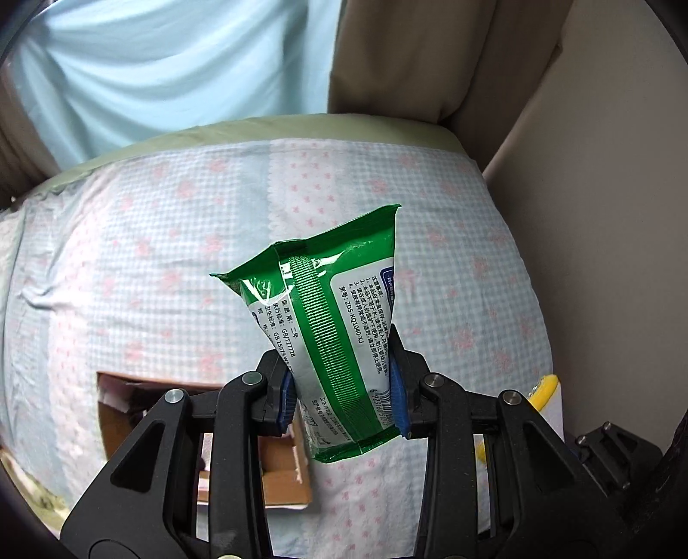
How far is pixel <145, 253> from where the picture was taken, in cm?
42 centimeters or so.

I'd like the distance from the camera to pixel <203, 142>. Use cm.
Pixel <203, 142> sits about 54 centimeters away.

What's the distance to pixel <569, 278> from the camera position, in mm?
Looks like 483 millimeters.

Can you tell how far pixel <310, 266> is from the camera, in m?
It's roughly 0.09 meters from the lens.

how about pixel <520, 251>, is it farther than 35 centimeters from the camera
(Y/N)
Y

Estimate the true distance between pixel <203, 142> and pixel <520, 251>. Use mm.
They're about 920 millimeters apart.

